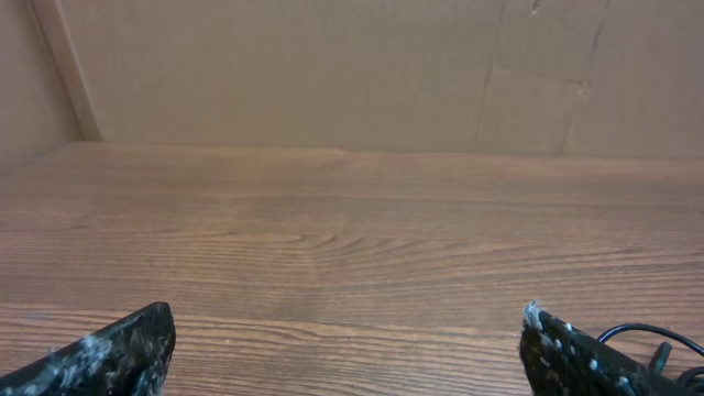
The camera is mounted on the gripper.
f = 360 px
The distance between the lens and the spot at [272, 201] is 0.469 metres.
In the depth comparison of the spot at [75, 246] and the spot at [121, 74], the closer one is the spot at [75, 246].
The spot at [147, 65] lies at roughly 0.578 metres from the camera.
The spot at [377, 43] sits 0.537 metres from the camera.
